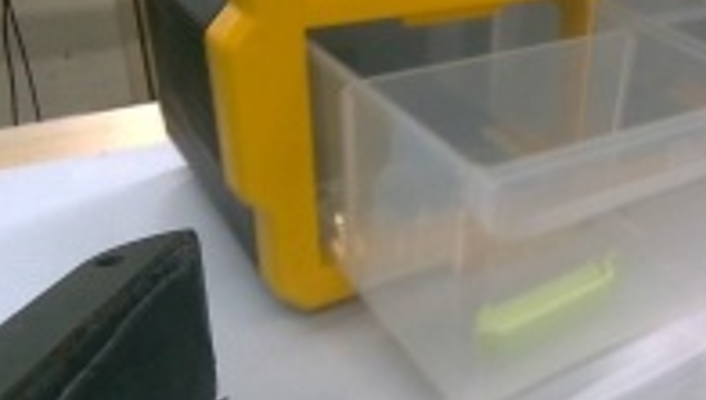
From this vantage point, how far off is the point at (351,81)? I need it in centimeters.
22.2 centimeters
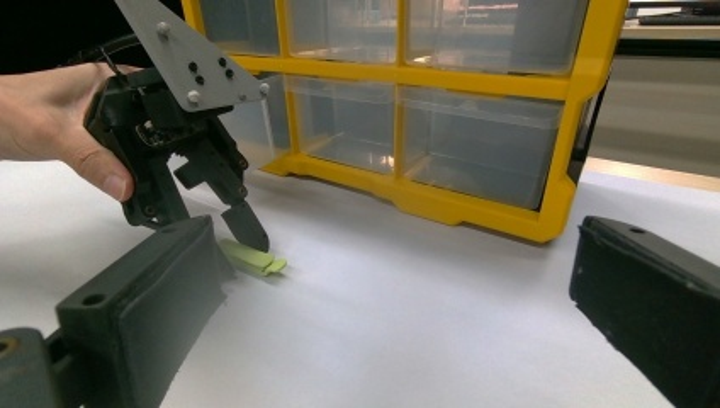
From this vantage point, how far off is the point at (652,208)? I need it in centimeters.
31.0 centimeters
